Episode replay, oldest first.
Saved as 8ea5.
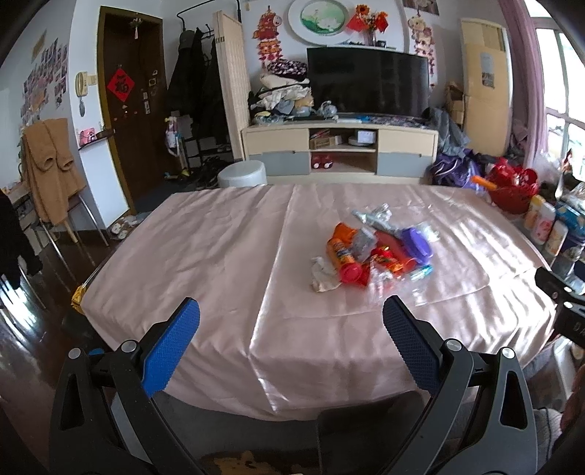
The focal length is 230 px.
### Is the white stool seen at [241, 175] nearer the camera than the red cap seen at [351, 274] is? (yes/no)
no

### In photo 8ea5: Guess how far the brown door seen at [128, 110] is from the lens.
Maybe 146.3 cm.

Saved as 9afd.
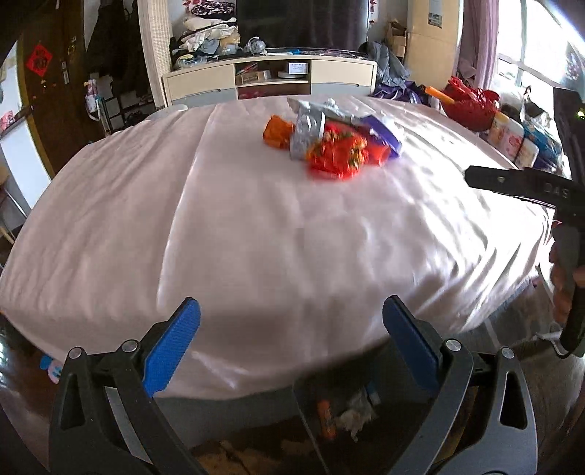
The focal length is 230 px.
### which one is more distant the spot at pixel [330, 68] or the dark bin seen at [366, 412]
The spot at pixel [330, 68] is deeper.

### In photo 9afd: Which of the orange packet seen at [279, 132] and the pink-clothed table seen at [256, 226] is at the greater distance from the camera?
The orange packet, it's more distant.

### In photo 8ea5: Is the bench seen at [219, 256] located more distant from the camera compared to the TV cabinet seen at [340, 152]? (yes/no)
no

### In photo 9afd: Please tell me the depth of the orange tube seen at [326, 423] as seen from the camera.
31.3 cm, roughly.

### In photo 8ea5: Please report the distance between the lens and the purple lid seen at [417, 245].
Roughly 31.8 cm from the viewpoint.

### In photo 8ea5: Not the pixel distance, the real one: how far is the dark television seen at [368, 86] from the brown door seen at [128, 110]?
roughly 219.2 cm

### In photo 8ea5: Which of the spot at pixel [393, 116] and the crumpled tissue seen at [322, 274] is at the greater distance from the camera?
The spot at pixel [393, 116].

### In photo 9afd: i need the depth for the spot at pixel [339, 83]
Somewhere near 126.1 cm.

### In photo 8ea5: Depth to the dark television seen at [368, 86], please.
I'd estimate 150.0 cm.

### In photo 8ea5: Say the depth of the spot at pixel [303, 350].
23.8 cm, roughly.

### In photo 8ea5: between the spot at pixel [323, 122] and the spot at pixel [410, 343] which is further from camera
It would be the spot at pixel [323, 122].

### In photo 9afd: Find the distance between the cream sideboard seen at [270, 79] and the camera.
128.3 cm from the camera.

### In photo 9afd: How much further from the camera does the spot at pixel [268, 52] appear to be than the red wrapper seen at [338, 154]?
My estimate is 99.9 cm.

